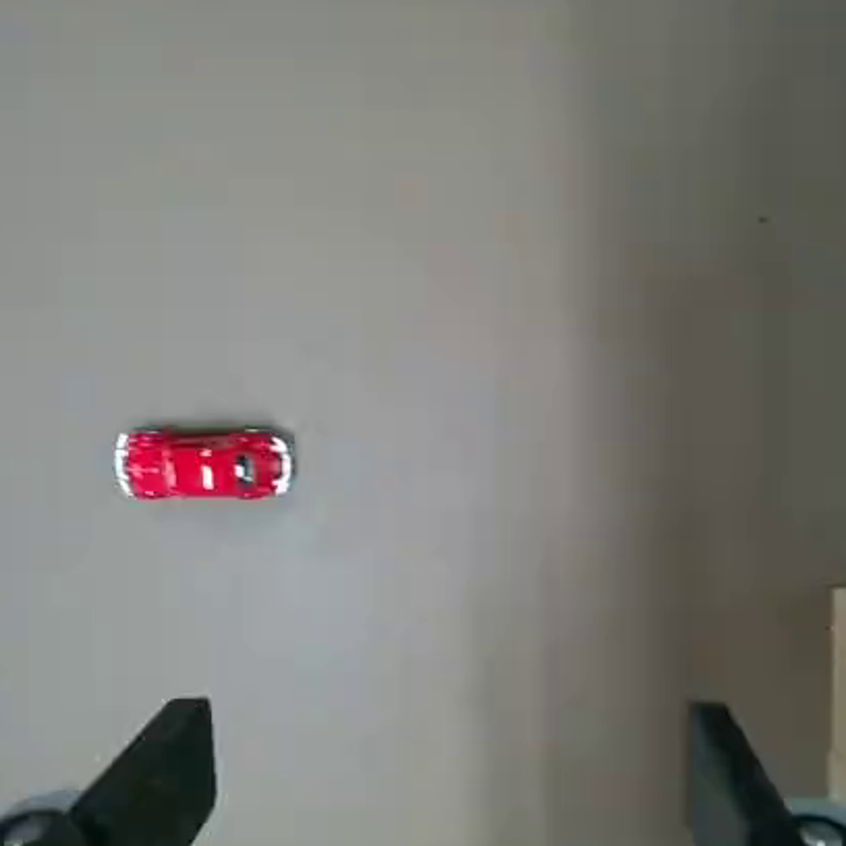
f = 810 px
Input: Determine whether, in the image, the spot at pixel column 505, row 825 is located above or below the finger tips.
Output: Below.
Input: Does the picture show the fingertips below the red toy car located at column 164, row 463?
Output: Yes.
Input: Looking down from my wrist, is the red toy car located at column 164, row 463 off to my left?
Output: Yes.
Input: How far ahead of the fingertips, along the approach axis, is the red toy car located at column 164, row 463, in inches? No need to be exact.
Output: Roughly 15 inches.
